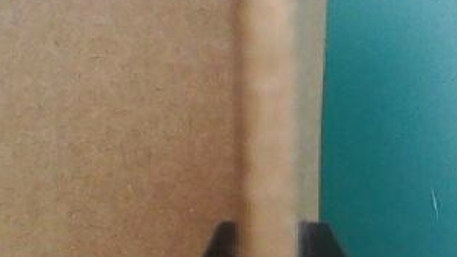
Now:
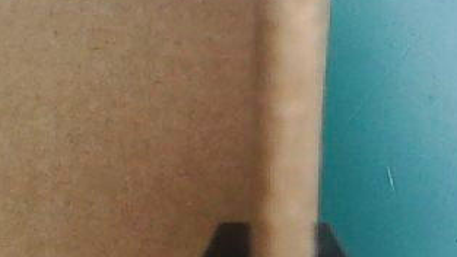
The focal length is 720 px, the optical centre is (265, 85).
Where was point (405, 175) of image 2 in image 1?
[449, 200]
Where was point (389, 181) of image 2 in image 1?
[432, 205]
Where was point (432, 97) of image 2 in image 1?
out of view
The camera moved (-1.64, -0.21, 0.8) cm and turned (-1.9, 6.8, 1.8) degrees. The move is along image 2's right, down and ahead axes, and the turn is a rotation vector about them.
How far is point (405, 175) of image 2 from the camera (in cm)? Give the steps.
Match in image 1: (449, 200)
Lens distortion: small
Corrected for the turn = (449, 200) rotated by (1.9, -6.8, -1.8) degrees = (363, 169)
Shift in x = 363 - 405 = -42 px
Pixels from centre = 363 - 265 = 98 px
Depth = (focal length * move right - pixels from centre * move ahead) / shift = (720 * (-1.64) - 98 * 0.8) / (-42) = (-1180.8 - 78.4) / (-42) = -1259.2 / (-42) = 30.0 cm
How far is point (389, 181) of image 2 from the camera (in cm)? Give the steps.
Match in image 1: (432, 205)
Lens distortion: small
Corrected for the turn = (432, 205) rotated by (1.9, -6.8, -1.8) degrees = (347, 175)
Shift in x = 347 - 389 = -42 px
Pixels from centre = 347 - 265 = 82 px
Depth = (focal length * move right - pixels from centre * move ahead) / shift = (720 * (-1.64) - 82 * 0.8) / (-42) = (-1180.8 - 65.6) / (-42) = -1246.4 / (-42) = 29.7 cm
